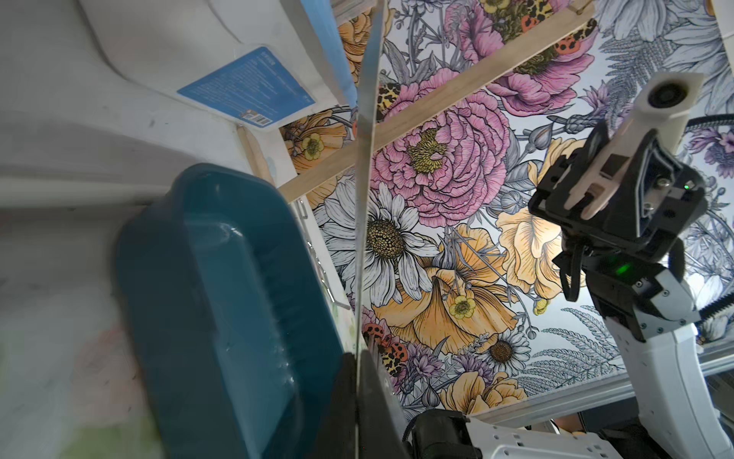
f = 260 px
I wonder if the point at (x=335, y=250) is further away from the camera than the point at (x=241, y=244). (yes/no) Yes.
Depth of the point at (x=265, y=357) from the viewer? 255 mm.
Please give distance of the point at (x=241, y=244) from the point at (x=211, y=134). 140 mm.
For the point at (x=211, y=134) and the point at (x=88, y=305), which is farther from the camera? The point at (x=211, y=134).
Estimate how far the point at (x=88, y=305) lies from the point at (x=265, y=357) in the physical scene. 152 mm.
How far are the point at (x=94, y=340) and the point at (x=609, y=385) from each other? 951 mm.
How much deeper does the point at (x=609, y=385) sit in the image than the point at (x=94, y=340)? 489 mm.
